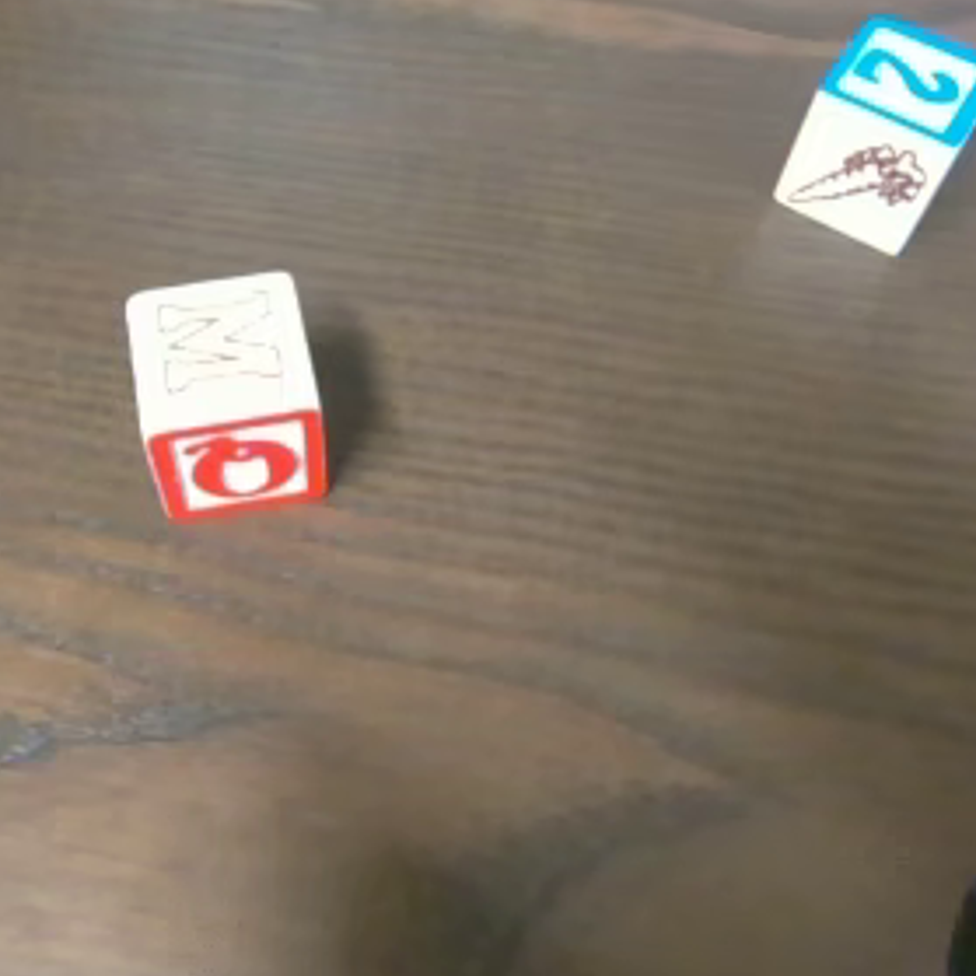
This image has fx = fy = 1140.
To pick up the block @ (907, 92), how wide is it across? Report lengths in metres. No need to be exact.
0.03 metres
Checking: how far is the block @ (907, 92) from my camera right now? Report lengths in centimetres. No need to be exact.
22 centimetres
